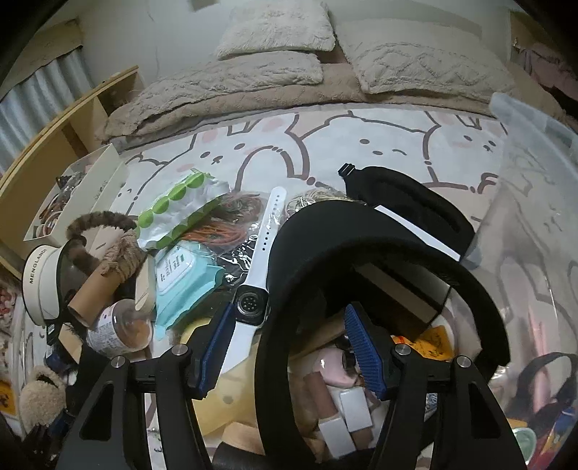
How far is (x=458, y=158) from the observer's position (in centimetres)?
31.3

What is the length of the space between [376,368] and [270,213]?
228 mm

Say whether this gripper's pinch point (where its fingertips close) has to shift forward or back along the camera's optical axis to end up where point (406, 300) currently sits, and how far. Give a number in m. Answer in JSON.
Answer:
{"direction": "forward", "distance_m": 0.024}

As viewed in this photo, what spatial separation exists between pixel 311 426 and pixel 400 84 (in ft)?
2.387

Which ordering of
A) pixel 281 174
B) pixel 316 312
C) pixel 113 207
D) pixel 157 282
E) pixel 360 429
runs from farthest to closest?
1. pixel 113 207
2. pixel 281 174
3. pixel 157 282
4. pixel 316 312
5. pixel 360 429

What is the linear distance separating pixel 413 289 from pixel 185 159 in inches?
20.60

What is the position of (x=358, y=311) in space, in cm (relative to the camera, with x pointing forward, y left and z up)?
(10.3, -3.3, -3.1)

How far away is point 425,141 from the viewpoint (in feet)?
1.155

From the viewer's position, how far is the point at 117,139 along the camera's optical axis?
1.816 feet

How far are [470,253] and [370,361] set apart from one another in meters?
0.172

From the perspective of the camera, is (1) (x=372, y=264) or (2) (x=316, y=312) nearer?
(1) (x=372, y=264)

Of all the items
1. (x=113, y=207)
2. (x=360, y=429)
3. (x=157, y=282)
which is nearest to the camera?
(x=360, y=429)

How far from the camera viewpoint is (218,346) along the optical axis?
0.277ft

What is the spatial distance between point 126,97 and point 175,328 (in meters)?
1.283

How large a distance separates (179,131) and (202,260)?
560mm

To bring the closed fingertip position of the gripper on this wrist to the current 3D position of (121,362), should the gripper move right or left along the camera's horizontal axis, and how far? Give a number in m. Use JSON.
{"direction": "left", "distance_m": 0.066}

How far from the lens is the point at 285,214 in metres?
0.265

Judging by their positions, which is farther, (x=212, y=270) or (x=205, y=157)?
(x=205, y=157)

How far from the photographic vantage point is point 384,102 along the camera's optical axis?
464 millimetres

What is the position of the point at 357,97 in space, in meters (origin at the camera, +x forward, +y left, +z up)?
(0.486, -0.180, 0.411)

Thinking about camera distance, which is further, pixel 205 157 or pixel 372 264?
pixel 205 157

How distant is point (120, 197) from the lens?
44.2 cm

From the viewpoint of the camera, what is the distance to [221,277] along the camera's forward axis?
8.39 inches

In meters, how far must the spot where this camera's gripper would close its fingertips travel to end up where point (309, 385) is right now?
0.093

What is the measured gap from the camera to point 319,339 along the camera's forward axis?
18.7 cm

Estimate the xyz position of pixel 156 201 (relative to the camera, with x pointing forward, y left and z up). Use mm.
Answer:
(241, 169, 59)

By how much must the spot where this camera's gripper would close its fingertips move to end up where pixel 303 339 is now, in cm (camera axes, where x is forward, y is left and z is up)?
(6.4, -1.1, -4.6)
